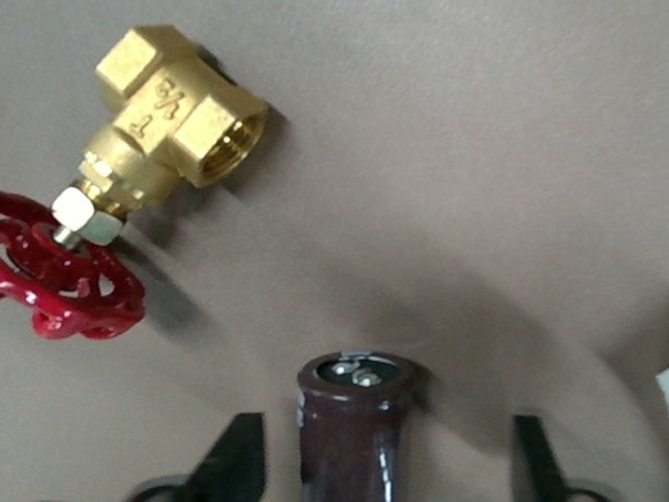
[INFO] planar end effector move to the brass valve at (184, 123): left 45 mm; up 90 mm
[INFO] in-plane offset from the tool axis to the red-handled valve at (79, 290): left 74 mm; up 51 mm
[INFO] offset from gripper axis to the dark brown capacitor at (355, 398): left 6 mm; up 26 mm
